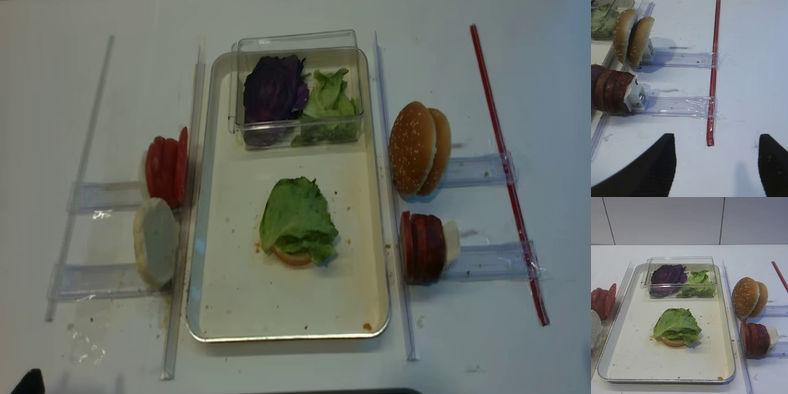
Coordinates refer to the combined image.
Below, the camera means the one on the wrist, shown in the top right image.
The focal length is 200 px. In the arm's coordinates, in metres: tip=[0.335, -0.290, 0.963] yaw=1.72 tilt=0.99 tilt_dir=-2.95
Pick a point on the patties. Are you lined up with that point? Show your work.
Patties: pixel (606, 92)
Where the gripper would land if lowered straight down: (723, 196)
Gap right in the picture ≈ -0.159 m
Gap up in the picture ≈ 0.121 m
Picture right, in the arm's axes = (cos(yaw), sin(yaw)) = (cos(1.72), sin(1.72)) = (-0.149, 0.989)
Picture up, in the arm's axes = (-sin(yaw), cos(yaw)) = (-0.989, -0.149)
Move = gap right × picture right + gap up × picture up = -0.159 × (-0.149, 0.989) + 0.121 × (-0.989, -0.149) = (-0.096, -0.175) m
Goal = tip + move = (0.335, -0.290) + (-0.096, -0.175) = (0.239, -0.465) m
Distance to move = √((-0.096)² + (-0.175)²) = 0.200 m
Lined up (within 0.02 m)? 0.200 ≥ 0.02, so no
